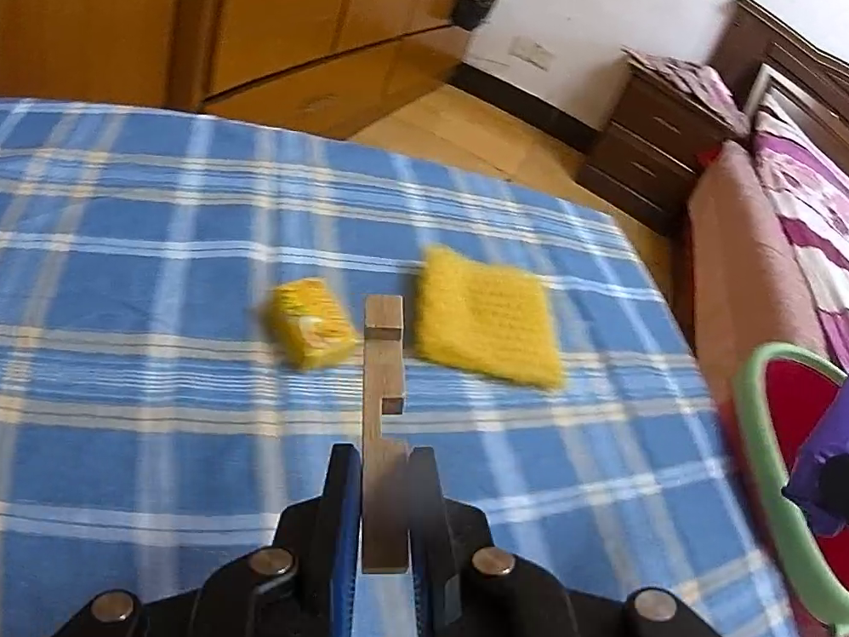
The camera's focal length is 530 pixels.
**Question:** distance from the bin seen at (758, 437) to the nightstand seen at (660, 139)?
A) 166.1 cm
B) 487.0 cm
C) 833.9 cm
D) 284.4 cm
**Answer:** A)

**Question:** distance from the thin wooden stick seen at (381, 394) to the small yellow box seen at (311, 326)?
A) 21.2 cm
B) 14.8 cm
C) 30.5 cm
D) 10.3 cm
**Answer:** D)

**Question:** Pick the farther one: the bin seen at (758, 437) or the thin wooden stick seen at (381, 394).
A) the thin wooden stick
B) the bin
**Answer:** B)

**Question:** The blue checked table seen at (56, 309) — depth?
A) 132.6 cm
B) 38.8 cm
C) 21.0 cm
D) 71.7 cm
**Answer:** C)

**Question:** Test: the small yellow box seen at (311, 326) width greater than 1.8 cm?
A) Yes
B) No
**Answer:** A)

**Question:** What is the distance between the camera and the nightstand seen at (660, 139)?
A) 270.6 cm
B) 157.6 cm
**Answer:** B)

